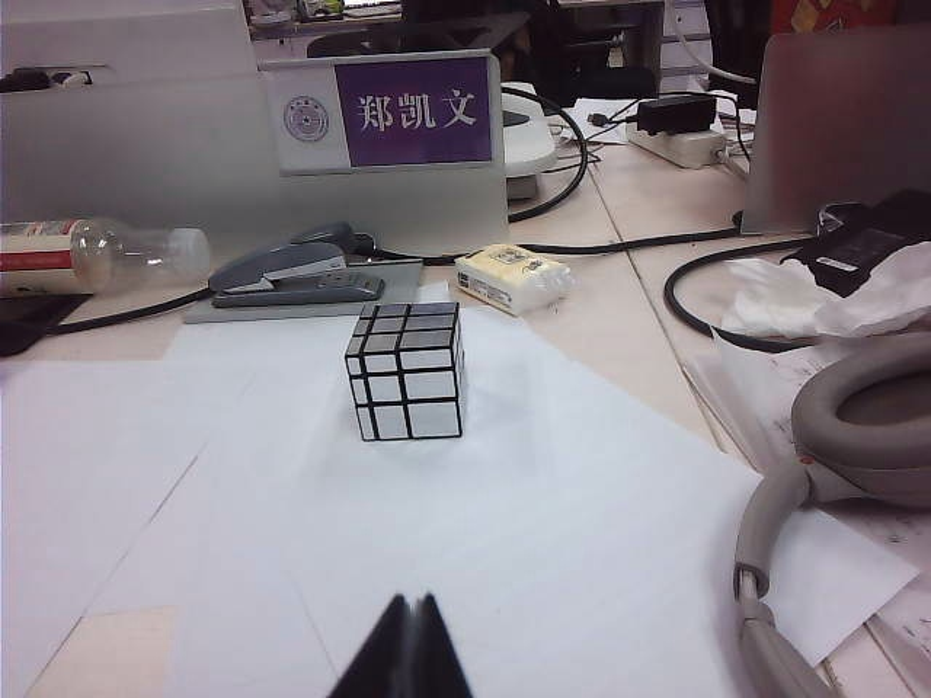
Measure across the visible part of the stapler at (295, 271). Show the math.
Physical span ≈ 5.2 cm
Opposite edges: (294, 237), (296, 304)
Span in pixels = √((296 − 294)² + (304 − 237)²) = 67 px
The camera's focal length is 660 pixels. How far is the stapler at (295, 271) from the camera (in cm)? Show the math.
Depth = focal length × physical span ÷ span in pixels = 660 × 5.2 ÷ 67 = 51.2 cm
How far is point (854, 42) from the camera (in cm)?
51.0
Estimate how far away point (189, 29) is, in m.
0.64
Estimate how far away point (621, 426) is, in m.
0.36
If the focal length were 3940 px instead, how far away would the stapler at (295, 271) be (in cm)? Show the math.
Depth = focal length × physical span ÷ span in pixels = 3940 × 5.2 ÷ 67 = 305.8 cm
